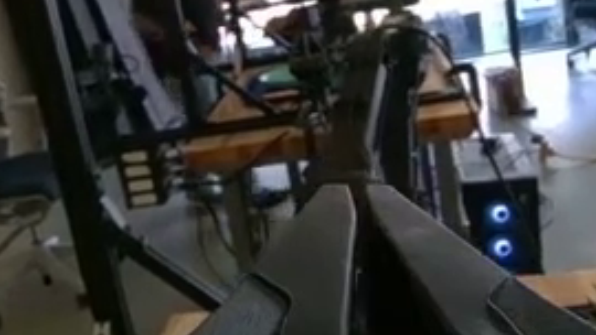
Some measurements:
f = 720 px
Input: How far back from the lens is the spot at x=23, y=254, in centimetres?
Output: It's roughly 376.7 cm from the lens.
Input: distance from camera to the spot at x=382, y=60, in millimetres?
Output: The camera is 782 mm from the spot at x=382, y=60.
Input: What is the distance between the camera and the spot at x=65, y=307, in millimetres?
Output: Estimated at 3192 mm.
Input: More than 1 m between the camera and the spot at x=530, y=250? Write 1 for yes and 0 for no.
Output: 1
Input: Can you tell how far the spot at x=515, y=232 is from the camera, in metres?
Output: 2.586 m, roughly.
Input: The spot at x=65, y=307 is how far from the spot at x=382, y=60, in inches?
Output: I'd say 108.1 in.
